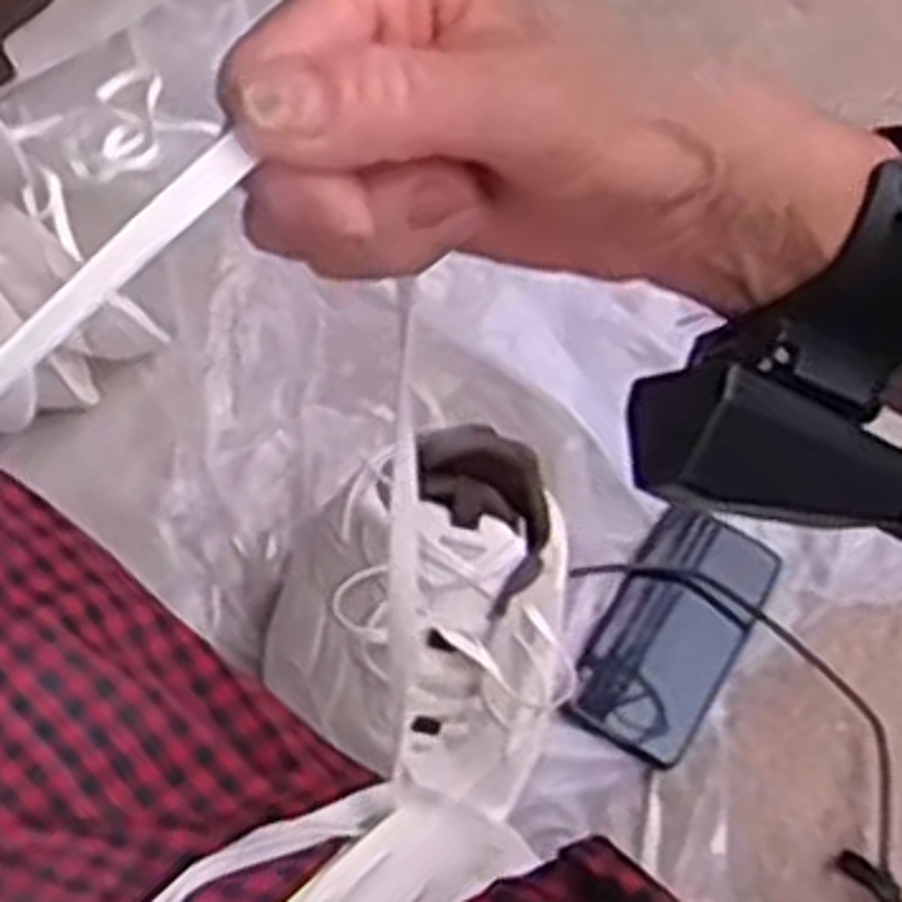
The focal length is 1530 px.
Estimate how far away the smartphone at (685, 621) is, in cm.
88.8
